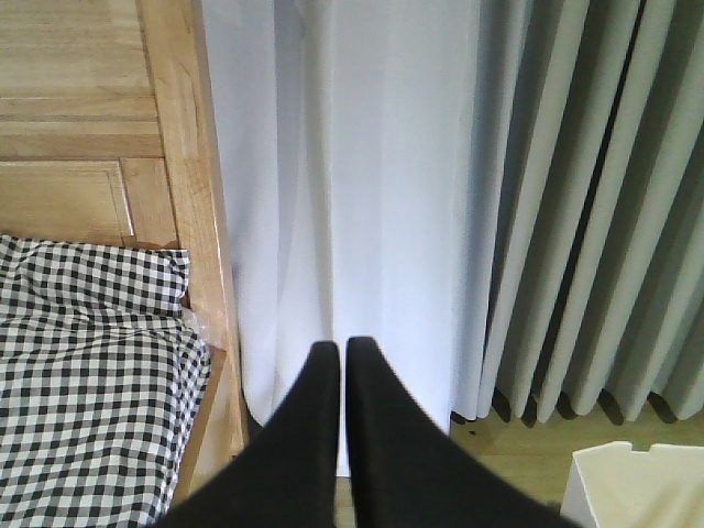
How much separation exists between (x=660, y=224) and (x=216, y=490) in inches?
46.60

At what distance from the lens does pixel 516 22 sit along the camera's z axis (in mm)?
854

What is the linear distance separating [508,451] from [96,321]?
95.0 centimetres

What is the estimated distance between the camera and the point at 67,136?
2.503 ft

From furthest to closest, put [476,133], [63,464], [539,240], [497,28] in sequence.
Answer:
1. [539,240]
2. [476,133]
3. [497,28]
4. [63,464]

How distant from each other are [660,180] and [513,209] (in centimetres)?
26.6

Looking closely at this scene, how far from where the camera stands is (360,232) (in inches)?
35.93

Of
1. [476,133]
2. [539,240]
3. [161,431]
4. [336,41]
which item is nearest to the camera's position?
[161,431]

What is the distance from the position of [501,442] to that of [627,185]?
2.109ft

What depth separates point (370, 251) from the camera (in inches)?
36.86

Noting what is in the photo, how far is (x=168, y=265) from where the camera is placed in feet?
2.74

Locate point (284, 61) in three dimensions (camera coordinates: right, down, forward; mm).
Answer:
(-88, -283, 856)

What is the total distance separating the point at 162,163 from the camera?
781 millimetres

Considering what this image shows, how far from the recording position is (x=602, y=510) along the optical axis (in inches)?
29.28

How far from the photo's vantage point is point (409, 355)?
1019 millimetres

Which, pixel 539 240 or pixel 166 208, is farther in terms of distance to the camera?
pixel 539 240

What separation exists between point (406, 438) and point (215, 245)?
786 mm

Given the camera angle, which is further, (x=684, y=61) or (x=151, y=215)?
(x=684, y=61)

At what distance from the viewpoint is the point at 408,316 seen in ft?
3.25

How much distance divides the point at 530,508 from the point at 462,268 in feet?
3.03

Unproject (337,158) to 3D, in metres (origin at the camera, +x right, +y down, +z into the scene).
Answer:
(-0.005, -0.128, 0.839)

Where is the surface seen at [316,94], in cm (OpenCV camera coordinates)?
(-3.6, -22.0, 81.1)

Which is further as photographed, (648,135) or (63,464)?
(648,135)
